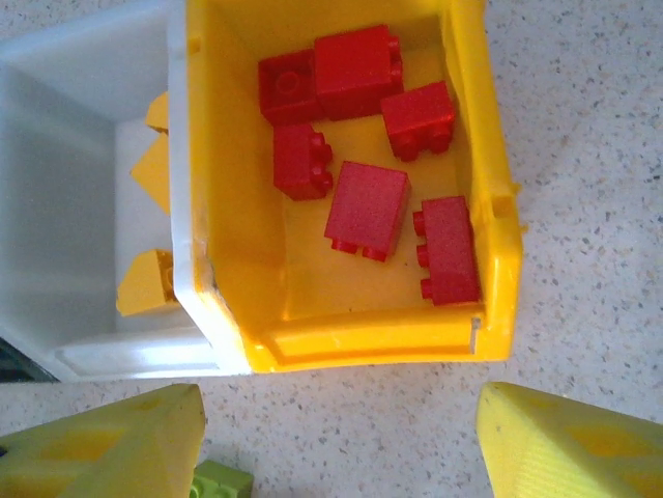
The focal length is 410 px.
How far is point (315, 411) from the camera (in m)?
0.222
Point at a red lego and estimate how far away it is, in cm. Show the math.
Pixel: (369, 204)
Opposite edges: (358, 247), (378, 167)
Apparent span = sqrt((378 - 358)**2 + (247 - 167)**2) = 82 px
Physical span ~ 3.9 cm
Depth = focal length * physical span / apparent span = 410 * 3.9 / 82 = 19.5 cm
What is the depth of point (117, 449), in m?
0.062
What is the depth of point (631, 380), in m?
0.185
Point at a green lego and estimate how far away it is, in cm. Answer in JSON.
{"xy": [214, 479], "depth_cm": 21.7}
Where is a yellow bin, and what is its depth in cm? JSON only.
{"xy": [282, 303], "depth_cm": 21.9}
